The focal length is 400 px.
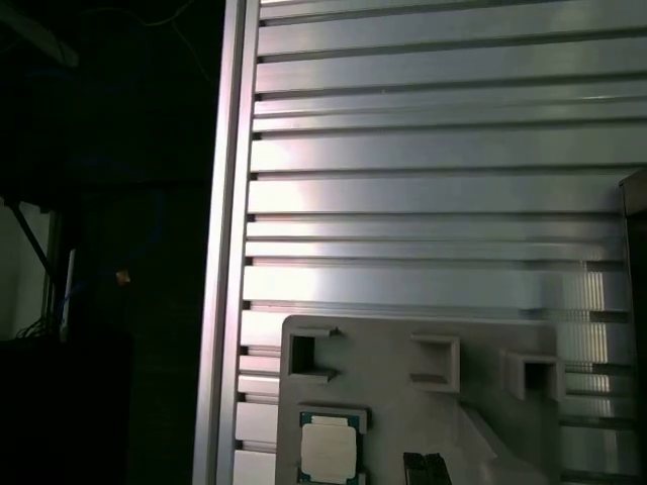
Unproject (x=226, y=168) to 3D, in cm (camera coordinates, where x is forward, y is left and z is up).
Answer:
(35.3, 8.5, 7.1)

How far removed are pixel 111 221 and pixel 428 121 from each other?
1.255 meters

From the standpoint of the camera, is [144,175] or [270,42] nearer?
[270,42]

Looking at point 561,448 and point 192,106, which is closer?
point 561,448

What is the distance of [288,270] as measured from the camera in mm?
342

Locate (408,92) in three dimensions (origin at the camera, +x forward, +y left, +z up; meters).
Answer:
(0.343, -0.073, 0.134)

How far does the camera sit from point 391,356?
329 millimetres

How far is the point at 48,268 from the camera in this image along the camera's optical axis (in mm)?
1232

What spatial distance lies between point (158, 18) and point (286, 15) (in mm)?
1285

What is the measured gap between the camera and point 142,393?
1.279 meters

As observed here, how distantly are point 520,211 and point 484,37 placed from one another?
153 millimetres

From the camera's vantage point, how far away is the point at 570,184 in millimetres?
327

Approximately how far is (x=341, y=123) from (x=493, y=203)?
14.6 cm

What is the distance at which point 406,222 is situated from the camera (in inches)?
13.34

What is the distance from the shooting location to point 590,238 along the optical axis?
32.2 cm

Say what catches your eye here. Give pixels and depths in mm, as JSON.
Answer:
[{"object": "cpu", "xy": [331, 447], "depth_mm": 316}, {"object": "tray", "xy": [424, 414], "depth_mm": 327}]

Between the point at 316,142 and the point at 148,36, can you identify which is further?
the point at 148,36

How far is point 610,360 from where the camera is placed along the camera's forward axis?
12.15 inches
